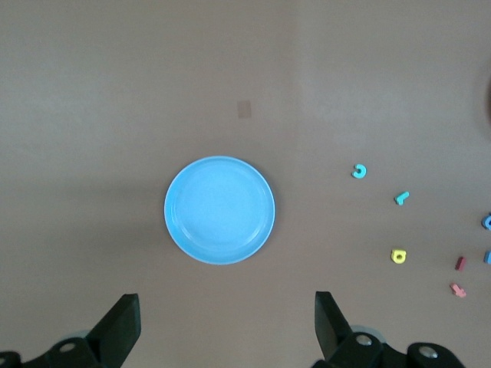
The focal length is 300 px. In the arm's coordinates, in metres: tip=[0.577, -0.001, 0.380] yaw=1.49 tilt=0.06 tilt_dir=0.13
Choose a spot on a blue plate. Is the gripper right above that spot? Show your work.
Blue plate: at (219, 206)
Where the gripper would land: (239, 189)
Gap right in the image: about -0.039 m
Gap up in the image: about -0.030 m
Image right, in the arm's axes = (cos(yaw), sin(yaw)) = (cos(1.49), sin(1.49)) = (0.081, 0.997)
Image up, in the arm's axes = (-sin(yaw), cos(yaw)) = (-0.997, 0.081)
Move = gap right * image right + gap up * image up = -0.039 * (0.081, 0.997) + (-0.030) * (-0.997, 0.081) = (0.027, -0.041) m
New position = tip + move = (0.577, -0.001) + (0.027, -0.041) = (0.604, -0.042) m
Length of the move = sqrt(0.027^2 + (-0.041)^2) = 0.049 m
Lined up (within 0.02 m)? 0.049 >= 0.02, so no
